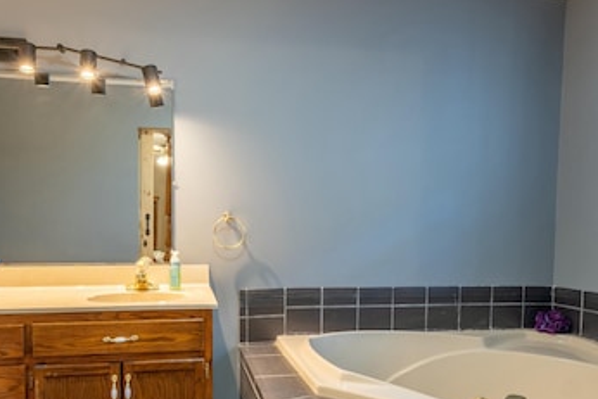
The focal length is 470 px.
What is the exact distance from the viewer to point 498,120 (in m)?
2.64

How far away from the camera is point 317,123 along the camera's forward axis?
243 centimetres

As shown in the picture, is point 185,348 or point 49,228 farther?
point 49,228

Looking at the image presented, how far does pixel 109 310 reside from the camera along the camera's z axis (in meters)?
1.69

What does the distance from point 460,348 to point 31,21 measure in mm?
2531

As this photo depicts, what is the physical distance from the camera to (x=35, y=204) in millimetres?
2104

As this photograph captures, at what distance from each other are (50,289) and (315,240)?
4.18ft

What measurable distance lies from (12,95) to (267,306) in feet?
5.01

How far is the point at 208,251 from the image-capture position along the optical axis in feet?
7.50

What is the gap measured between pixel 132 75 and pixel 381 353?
5.88 feet

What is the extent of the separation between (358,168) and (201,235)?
2.84 ft

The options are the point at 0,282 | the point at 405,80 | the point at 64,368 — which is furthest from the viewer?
the point at 405,80

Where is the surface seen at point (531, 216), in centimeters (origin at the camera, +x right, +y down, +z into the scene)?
(125, 11, 267)

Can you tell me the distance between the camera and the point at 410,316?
2493 mm

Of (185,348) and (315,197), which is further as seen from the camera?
(315,197)

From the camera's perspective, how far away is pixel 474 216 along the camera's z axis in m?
2.60

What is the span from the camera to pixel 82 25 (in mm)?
2212

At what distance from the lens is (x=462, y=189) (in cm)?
259

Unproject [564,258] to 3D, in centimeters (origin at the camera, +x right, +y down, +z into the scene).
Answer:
(141, 33, 262)

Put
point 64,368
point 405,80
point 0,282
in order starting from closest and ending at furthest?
point 64,368 → point 0,282 → point 405,80

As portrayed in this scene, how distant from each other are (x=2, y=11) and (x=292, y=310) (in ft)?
6.27

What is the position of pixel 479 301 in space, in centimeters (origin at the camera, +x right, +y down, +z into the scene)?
(97, 56, 258)
